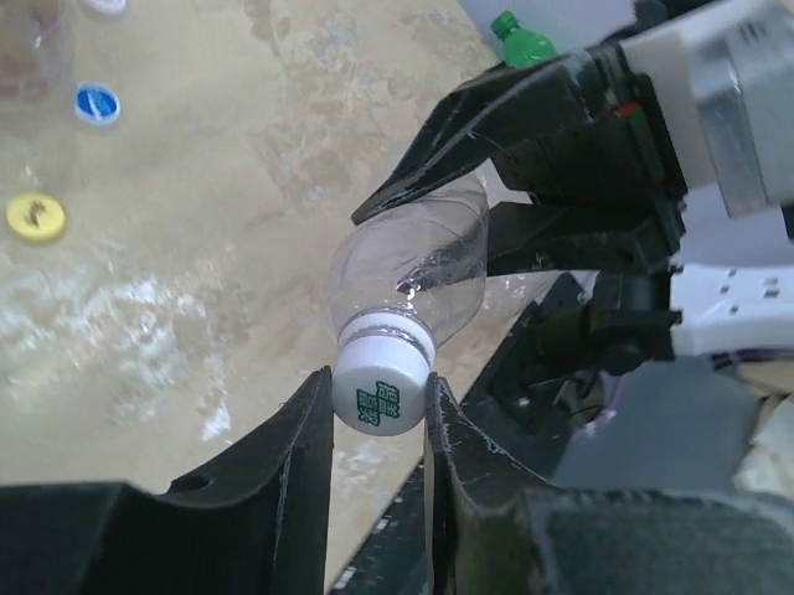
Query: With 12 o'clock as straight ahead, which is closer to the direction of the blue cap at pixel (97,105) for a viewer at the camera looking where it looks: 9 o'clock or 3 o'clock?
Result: 9 o'clock
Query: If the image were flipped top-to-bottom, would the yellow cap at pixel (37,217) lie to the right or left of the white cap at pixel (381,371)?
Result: left
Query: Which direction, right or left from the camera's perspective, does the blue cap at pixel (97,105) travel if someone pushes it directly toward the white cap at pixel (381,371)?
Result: right
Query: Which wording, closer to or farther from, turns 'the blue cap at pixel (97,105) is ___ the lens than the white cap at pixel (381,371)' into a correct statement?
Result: farther from
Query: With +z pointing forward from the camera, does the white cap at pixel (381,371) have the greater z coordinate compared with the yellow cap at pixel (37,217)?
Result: no
